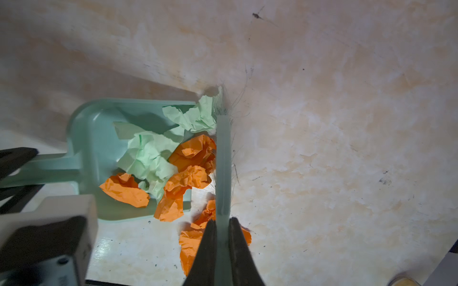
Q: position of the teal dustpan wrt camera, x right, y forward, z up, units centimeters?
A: (-15.8, 18.7, -3.3)
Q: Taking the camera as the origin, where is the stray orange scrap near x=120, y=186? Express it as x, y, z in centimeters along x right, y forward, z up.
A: (-12.1, 19.0, -5.6)
